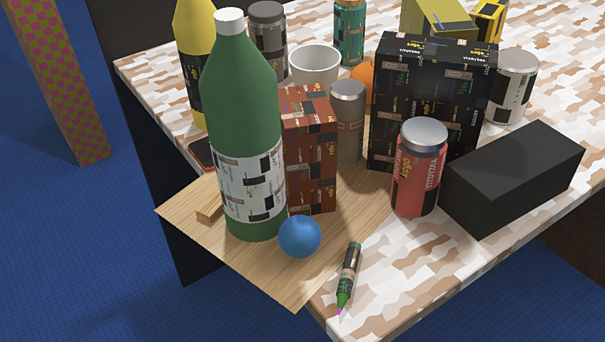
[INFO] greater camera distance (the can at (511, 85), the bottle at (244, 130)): can
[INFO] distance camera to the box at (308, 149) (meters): 0.64
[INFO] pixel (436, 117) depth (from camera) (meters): 0.69
